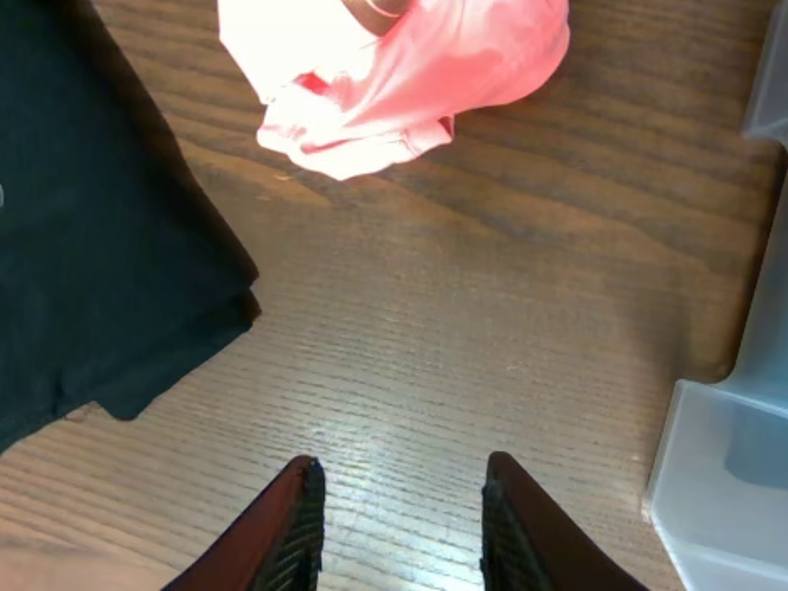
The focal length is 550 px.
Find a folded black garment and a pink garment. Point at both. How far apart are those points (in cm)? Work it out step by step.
Folded black garment: pixel (15, 288), depth: about 21.1 cm
Pink garment: pixel (403, 61), depth: about 20.0 cm
Difference in the image plane: about 17.2 cm
Depth difference = 21.1 - 20.0 = 1.1 cm
Total distance = sqrt(difference in the image plane^2 + depth difference^2) = sqrt(17.2^2 + 1.1^2) = 17.2 cm
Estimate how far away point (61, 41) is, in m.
0.225
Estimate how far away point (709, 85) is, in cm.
22.1
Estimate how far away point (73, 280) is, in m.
0.211
